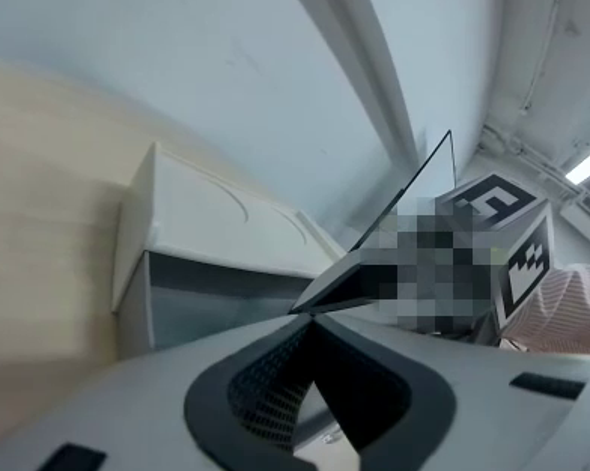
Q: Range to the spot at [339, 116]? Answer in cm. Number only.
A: 104.9
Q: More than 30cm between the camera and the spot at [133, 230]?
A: No.
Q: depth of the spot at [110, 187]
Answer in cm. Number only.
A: 23.6
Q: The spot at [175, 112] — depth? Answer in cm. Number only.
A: 62.2
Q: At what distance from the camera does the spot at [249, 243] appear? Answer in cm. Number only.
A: 21.1
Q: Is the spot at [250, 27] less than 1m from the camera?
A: Yes.
